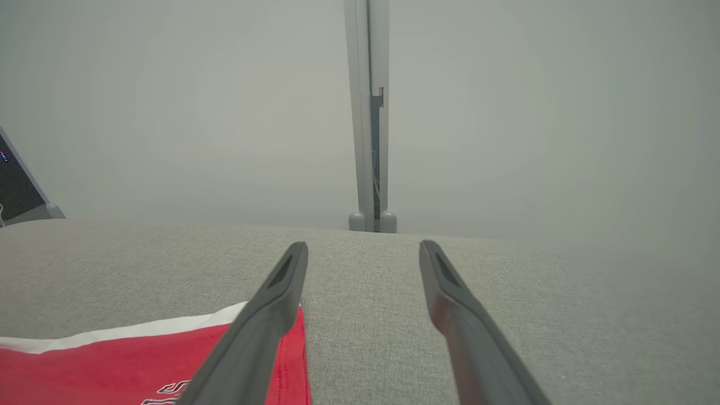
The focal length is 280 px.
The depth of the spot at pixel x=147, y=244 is 0.35 meters.
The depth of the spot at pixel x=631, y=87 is 0.43 meters.
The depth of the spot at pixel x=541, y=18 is 0.42 meters.
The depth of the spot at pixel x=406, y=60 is 0.49 meters.
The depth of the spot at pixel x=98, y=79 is 0.59 meters.
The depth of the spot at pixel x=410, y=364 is 0.19 meters.
